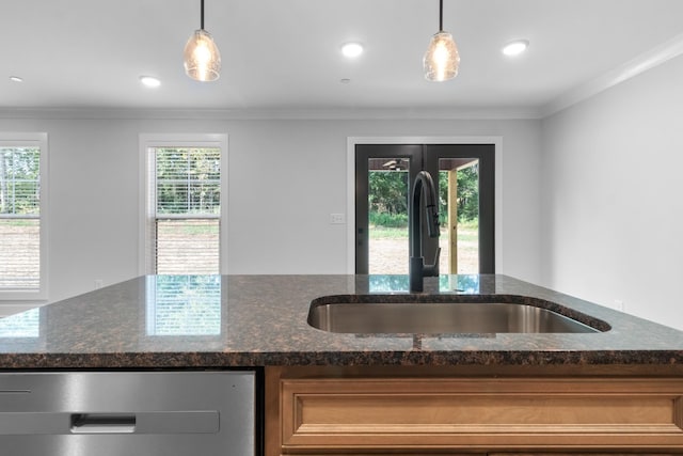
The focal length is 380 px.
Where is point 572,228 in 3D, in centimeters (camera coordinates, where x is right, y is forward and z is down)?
(231, 379, 0)

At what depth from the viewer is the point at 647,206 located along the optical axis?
2904 millimetres

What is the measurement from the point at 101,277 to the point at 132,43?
110 inches

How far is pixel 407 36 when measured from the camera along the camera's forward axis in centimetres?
257

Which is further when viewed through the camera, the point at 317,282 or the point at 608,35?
the point at 608,35

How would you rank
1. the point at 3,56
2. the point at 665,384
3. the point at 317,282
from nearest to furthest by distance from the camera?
the point at 665,384 → the point at 317,282 → the point at 3,56

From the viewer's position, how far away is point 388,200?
4.35m

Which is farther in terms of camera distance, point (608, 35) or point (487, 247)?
point (487, 247)

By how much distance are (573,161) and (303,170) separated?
2.78 m

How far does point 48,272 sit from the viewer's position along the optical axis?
4.28 metres

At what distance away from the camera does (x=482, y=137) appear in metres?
4.28

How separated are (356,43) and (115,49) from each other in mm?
1751

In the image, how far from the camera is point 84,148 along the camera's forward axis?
4.25 meters

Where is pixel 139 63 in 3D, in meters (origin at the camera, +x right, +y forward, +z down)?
(-1.60, 3.01, -1.30)

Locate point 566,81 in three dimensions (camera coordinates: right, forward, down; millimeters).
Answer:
(2010, 3395, -1308)

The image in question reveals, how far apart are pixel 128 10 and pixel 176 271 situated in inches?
112

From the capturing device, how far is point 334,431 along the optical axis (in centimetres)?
75

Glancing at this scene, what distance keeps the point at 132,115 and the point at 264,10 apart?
2.73 m

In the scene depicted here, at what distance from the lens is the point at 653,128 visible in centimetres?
283

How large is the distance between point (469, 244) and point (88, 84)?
4158 millimetres

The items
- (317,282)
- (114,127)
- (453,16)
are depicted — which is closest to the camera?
(317,282)

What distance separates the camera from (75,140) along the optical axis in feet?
13.9

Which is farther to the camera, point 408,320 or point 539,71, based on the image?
point 539,71
